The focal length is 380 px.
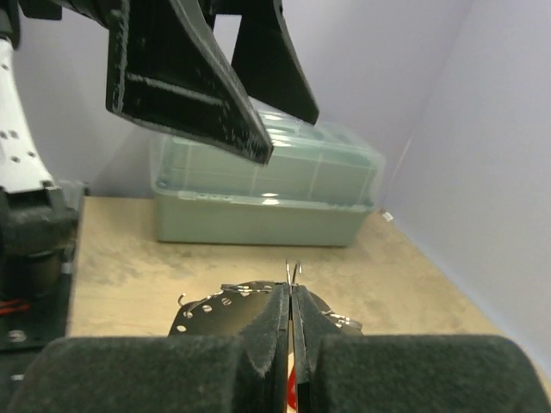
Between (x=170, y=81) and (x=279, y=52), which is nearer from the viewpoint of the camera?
(x=170, y=81)

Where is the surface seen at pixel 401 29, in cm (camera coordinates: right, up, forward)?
(27.3, 38.2, 79.4)

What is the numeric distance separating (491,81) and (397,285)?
1.534 ft

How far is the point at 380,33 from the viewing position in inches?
30.92

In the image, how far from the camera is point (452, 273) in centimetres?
80.1

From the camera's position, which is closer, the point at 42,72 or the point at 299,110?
the point at 299,110

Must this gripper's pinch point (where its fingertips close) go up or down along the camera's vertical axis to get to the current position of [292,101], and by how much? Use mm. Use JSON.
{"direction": "up", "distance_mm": 104}

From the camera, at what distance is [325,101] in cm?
82.8

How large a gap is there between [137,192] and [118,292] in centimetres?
30.9

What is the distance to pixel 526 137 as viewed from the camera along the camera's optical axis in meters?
0.68

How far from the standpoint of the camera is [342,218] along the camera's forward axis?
2.386 feet

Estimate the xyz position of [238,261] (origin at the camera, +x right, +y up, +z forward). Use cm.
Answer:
(-6.5, -9.7, 66.9)

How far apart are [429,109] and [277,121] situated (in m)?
0.42

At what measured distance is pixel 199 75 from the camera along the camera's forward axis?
7.44 inches

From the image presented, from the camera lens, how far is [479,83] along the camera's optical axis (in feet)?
2.56

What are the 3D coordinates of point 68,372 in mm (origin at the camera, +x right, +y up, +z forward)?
(-18, -14, 33)

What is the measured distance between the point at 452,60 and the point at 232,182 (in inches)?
24.04

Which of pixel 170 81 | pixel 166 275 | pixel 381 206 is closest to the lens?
pixel 170 81

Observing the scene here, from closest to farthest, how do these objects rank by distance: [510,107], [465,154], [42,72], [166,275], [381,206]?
[166,275]
[42,72]
[510,107]
[465,154]
[381,206]

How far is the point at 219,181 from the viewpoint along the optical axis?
2.026ft

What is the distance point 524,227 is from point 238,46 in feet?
2.16

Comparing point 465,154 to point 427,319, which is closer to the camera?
point 427,319

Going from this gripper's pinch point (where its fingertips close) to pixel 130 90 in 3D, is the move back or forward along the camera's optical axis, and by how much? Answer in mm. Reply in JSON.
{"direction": "forward", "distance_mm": 47}

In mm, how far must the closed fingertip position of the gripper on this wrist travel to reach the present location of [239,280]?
491

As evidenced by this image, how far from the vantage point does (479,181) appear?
0.77 metres

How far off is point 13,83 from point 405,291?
2.260ft

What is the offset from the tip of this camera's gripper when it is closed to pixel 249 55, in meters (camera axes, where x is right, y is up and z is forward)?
(-0.025, 0.137, 0.123)
